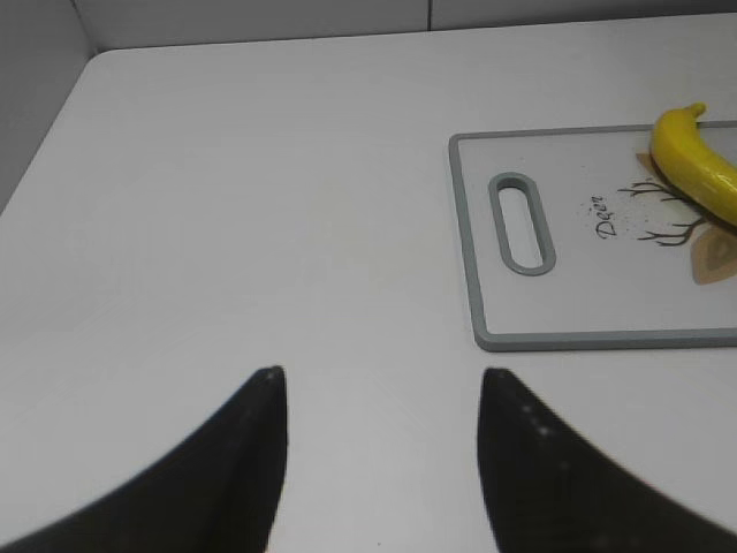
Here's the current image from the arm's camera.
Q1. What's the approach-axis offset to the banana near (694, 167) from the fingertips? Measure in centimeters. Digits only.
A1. 33.5

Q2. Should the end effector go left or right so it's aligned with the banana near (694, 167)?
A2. right

